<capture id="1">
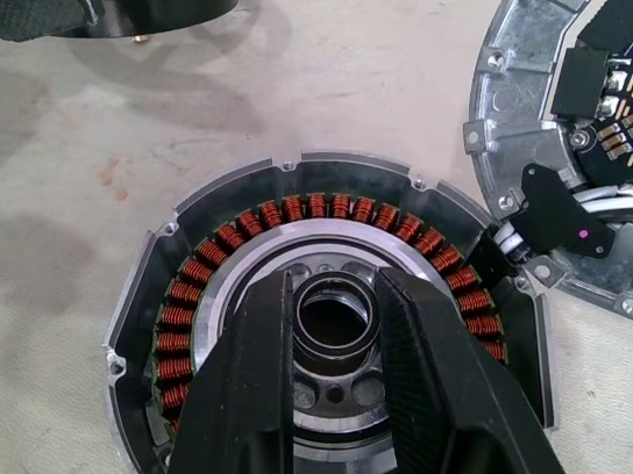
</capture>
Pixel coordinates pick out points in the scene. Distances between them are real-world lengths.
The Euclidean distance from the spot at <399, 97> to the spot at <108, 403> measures 13.8 cm.
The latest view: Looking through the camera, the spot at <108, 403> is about 8.7 cm away.
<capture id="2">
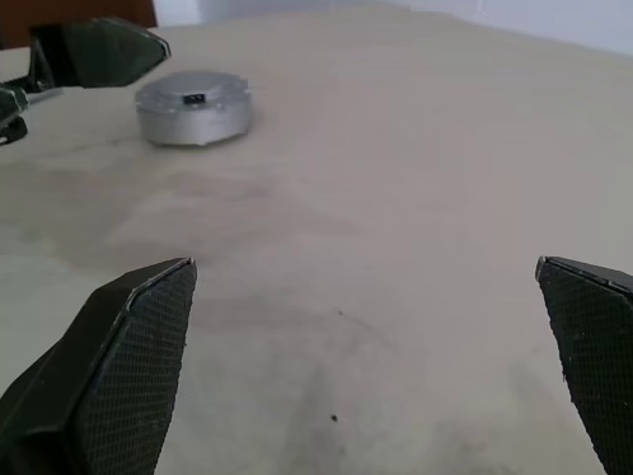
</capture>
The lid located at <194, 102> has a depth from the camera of 37.2 cm.
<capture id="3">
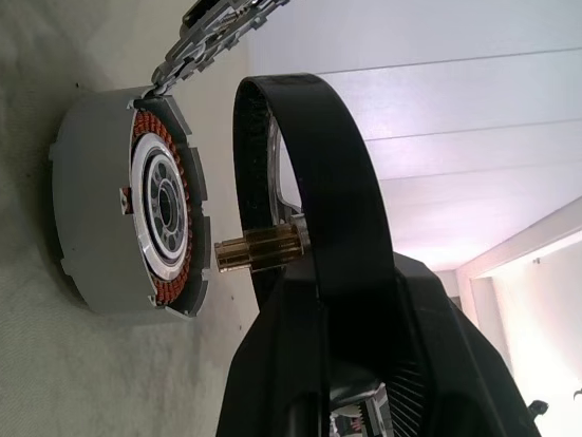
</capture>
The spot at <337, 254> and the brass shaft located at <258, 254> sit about 5.1 cm from each other.
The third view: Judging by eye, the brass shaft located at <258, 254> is 11.9 cm from the camera.
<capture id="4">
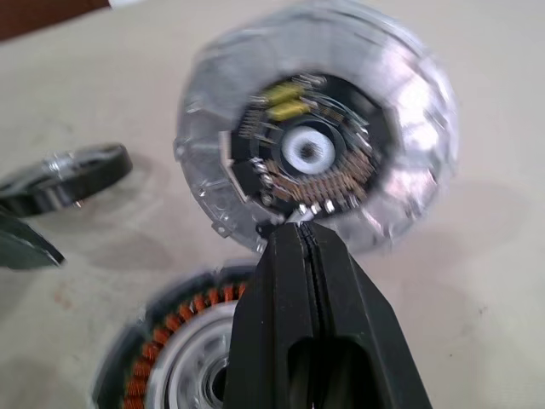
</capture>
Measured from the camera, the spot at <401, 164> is 10.3 cm away.
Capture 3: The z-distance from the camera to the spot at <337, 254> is 7.1 cm.
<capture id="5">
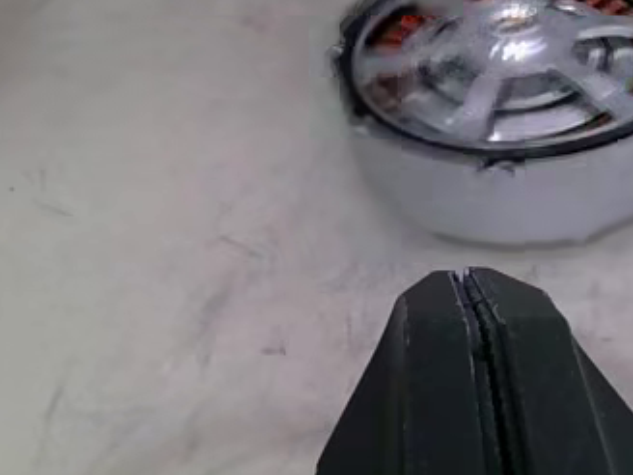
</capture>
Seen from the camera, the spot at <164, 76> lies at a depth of 24.6 cm.
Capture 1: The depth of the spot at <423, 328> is 7.2 cm.
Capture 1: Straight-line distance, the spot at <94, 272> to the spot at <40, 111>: 7.4 cm.
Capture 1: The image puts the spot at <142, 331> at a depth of 10.3 cm.
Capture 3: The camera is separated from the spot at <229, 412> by 6.1 cm.
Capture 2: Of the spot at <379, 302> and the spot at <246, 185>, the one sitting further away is the spot at <246, 185>.
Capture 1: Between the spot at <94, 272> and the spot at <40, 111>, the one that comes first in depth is the spot at <94, 272>.
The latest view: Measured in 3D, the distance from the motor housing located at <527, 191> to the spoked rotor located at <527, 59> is 3.7 cm.
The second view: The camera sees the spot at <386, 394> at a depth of 18.2 cm.
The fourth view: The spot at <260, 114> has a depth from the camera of 11.1 cm.
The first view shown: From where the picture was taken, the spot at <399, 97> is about 17.1 cm away.
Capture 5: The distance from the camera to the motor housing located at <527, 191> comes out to 16.3 cm.
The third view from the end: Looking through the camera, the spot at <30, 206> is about 12.2 cm away.
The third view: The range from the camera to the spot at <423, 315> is 6.4 cm.
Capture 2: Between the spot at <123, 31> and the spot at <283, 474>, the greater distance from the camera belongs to the spot at <123, 31>.
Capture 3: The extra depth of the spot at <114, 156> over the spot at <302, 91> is 4.5 cm.
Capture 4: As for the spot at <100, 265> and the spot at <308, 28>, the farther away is the spot at <100, 265>.
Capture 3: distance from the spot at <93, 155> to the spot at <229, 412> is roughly 9.8 cm
